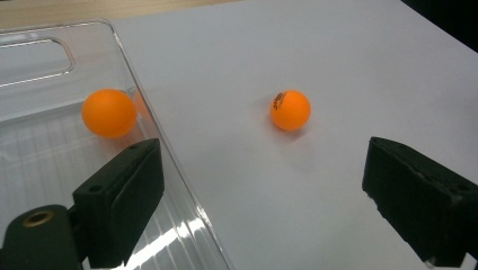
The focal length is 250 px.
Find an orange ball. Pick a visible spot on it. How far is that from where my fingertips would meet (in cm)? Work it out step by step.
Where the fingertips would meet: pixel (259, 151), depth ≈ 11.4 cm
Orange ball: pixel (108, 109), depth ≈ 18.4 cm
Forward = object depth - fingertip depth = 18.4 - 11.4 = 7.0 cm
Right of the fingertips ≈ -10.8 cm
Down from the fingertips ≈ -2.7 cm
Distance = √(forward² + right² + down²) = √(7.0² + (-10.8)² + (-2.7)²) = 13.2 cm
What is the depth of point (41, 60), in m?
0.25
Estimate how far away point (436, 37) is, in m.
0.44
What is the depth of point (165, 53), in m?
0.28
